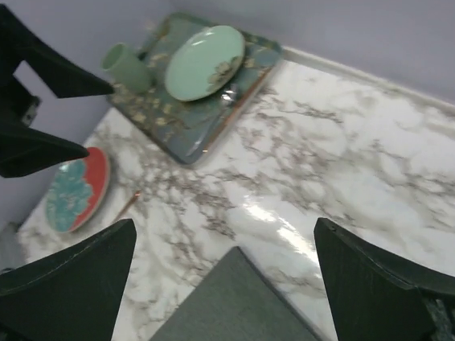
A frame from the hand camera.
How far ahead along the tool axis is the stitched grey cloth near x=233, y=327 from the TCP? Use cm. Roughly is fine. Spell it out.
Five centimetres
